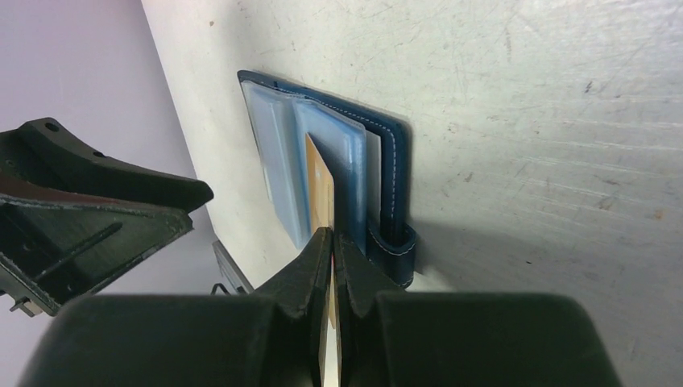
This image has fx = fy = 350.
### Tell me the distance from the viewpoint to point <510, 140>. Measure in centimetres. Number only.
9.1

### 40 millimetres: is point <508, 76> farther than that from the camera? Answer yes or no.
Yes

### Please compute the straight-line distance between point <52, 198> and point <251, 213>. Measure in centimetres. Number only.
20.3

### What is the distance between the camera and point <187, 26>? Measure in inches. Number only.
14.0

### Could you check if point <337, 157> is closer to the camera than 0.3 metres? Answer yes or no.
Yes

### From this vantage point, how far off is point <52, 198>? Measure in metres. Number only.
0.178

